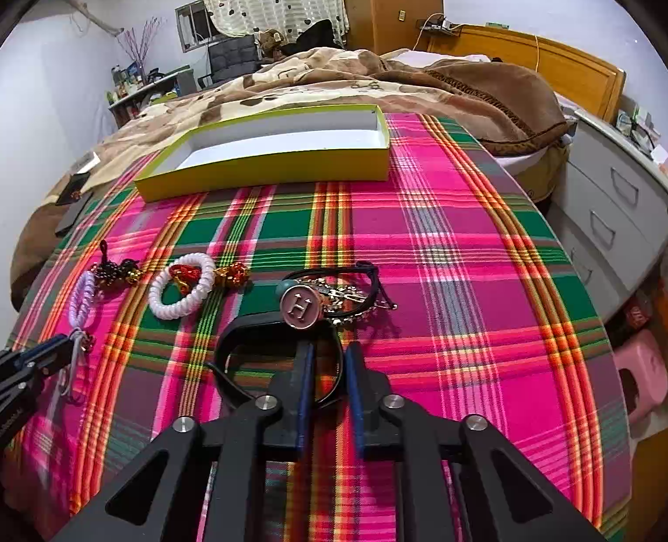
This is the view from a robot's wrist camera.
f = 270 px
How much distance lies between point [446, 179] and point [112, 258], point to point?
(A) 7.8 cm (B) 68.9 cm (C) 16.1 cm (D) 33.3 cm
D
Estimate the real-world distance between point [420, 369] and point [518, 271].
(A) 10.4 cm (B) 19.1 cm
A
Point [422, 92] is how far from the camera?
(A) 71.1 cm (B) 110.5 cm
A
